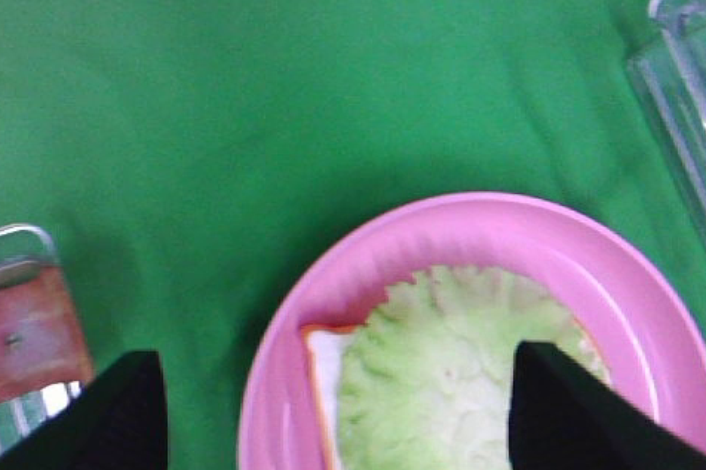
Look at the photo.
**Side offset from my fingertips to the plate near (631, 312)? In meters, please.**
right by 0.138 meters

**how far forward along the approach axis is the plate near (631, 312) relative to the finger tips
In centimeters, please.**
19.2 centimeters

